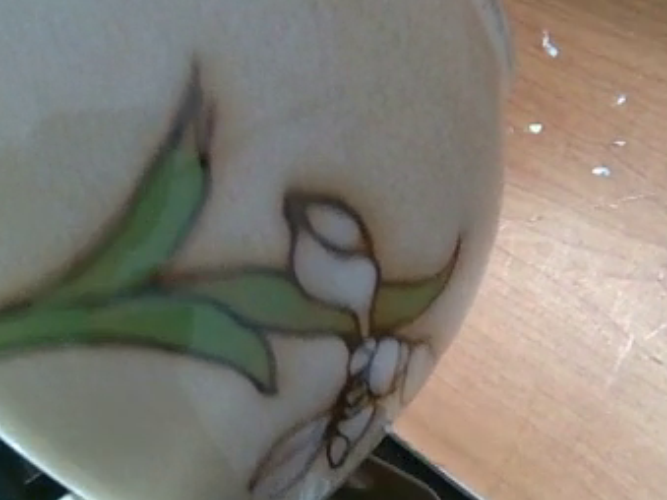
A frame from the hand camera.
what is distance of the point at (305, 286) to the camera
Somewhere near 7.7 cm.
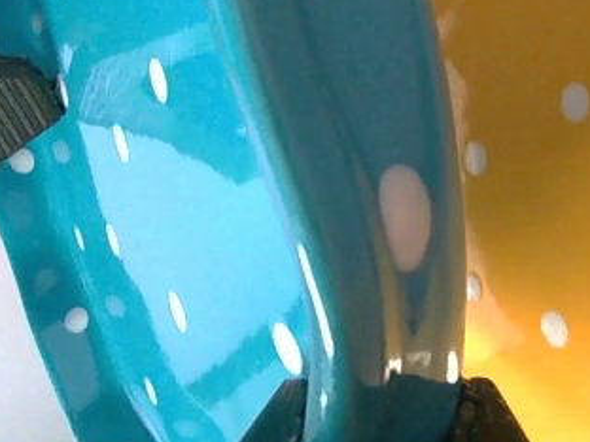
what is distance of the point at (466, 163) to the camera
Somewhere near 16.7 cm.
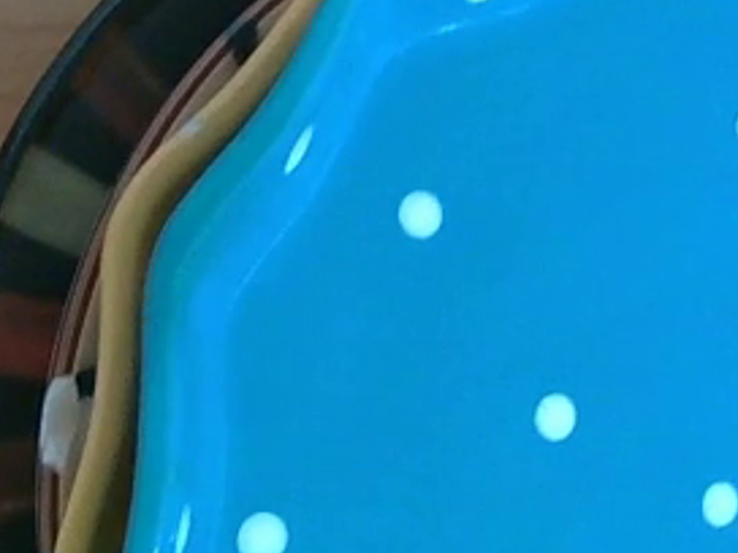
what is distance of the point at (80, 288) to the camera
Somewhere near 14.7 cm.
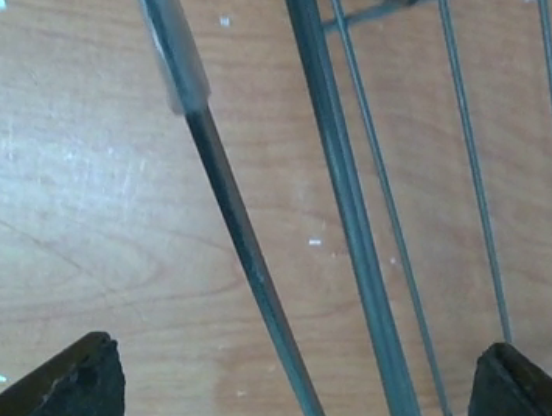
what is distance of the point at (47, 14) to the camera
Somewhere near 17.4 cm.
